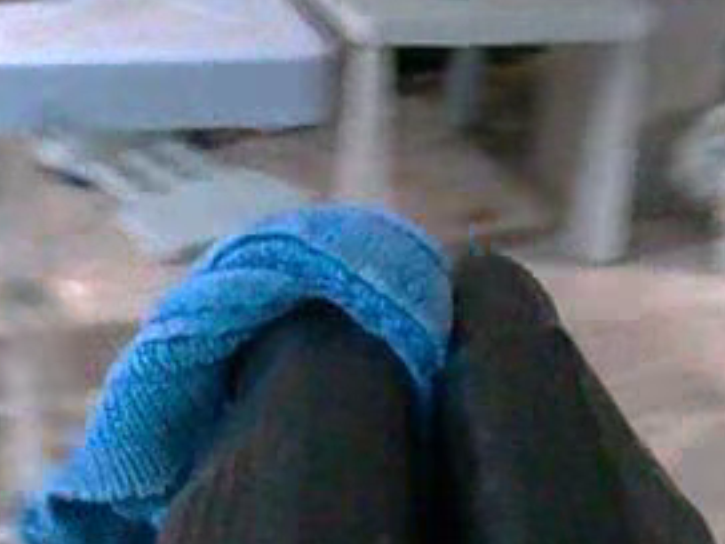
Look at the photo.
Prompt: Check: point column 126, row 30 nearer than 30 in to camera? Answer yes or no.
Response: Yes.

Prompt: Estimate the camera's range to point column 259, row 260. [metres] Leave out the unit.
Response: 0.085

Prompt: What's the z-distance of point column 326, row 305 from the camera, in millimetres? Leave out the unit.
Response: 83

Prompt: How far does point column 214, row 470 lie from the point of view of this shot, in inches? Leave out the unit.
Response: 2.8

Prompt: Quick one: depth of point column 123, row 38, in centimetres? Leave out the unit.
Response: 57.1

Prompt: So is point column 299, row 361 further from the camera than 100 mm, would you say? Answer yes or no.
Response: No.

